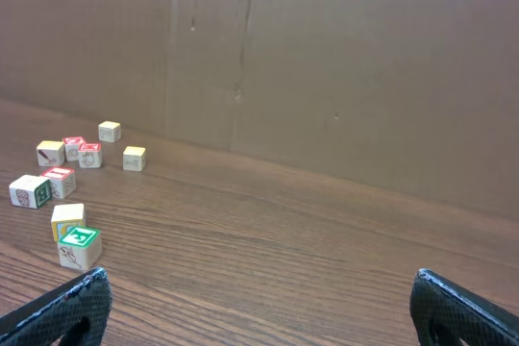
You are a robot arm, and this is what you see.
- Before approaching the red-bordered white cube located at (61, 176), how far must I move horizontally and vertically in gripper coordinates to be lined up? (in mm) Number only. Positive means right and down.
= [-261, 103]
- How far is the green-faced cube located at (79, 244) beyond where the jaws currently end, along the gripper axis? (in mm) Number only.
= 176
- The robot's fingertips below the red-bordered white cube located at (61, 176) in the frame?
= yes
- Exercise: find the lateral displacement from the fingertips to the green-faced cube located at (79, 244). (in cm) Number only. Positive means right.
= -17.9
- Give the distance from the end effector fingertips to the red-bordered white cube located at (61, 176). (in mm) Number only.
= 406
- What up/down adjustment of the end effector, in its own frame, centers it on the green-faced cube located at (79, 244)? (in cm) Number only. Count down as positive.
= 12.2
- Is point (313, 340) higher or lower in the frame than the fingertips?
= lower
